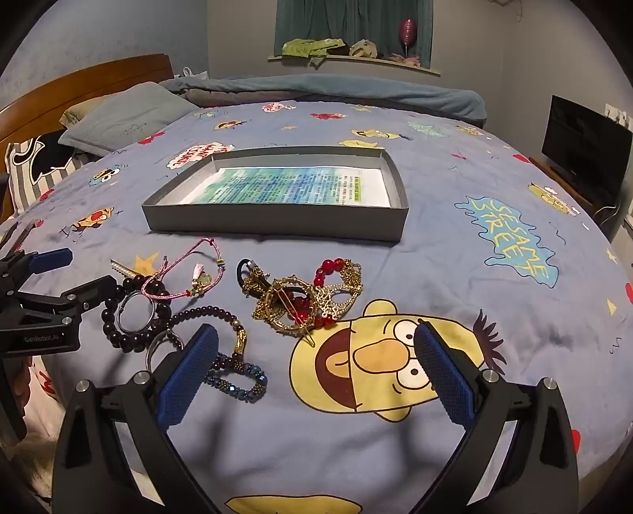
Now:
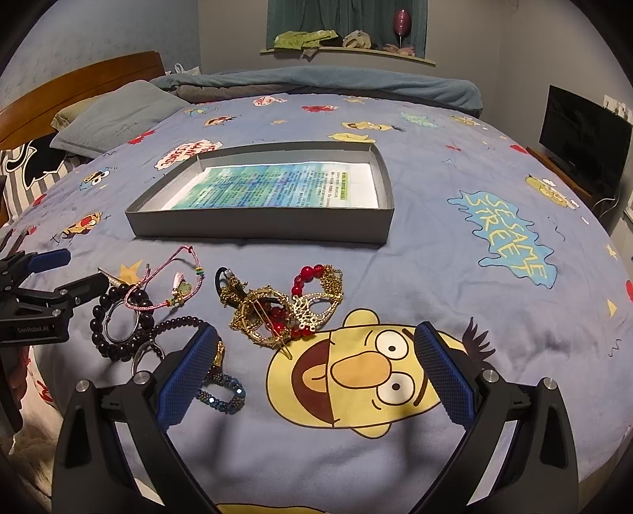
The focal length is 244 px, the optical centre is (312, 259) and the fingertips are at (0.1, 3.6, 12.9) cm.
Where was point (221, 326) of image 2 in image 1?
[243, 315]
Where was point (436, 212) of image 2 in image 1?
[445, 213]
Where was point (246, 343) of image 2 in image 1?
[268, 331]
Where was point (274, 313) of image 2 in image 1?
[297, 302]
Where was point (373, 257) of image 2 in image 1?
[389, 252]
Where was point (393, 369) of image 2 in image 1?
[411, 356]
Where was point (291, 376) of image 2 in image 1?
[314, 363]
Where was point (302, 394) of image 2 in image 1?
[325, 380]
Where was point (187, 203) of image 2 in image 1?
[204, 199]
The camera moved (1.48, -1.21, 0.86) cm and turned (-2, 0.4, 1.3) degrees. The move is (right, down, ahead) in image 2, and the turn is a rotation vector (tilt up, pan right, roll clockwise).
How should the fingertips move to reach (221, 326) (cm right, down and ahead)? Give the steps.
Same point in image 1: (243, 315)
Lens distortion: too large to triangulate
Depth ≈ 16.3 cm
Right of the camera ≈ -6.6 cm
Down from the camera ≈ 4.9 cm
From the fingertips = (right, down, depth) - fingertips = (-6.6, 4.9, 16.3) - (0.1, 3.6, 12.9) = (-6.7, 1.3, 3.4) cm
Would the fingertips close on that exact spot? no
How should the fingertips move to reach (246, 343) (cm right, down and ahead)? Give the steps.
Same point in image 1: (268, 331)
Lens distortion: too large to triangulate
Depth ≈ 15.6 cm
Right of the camera ≈ -4.5 cm
Down from the camera ≈ 5.8 cm
From the fingertips = (right, down, depth) - fingertips = (-4.5, 5.8, 15.6) - (0.1, 3.6, 12.9) = (-4.6, 2.2, 2.7) cm
Would the fingertips close on that exact spot? no
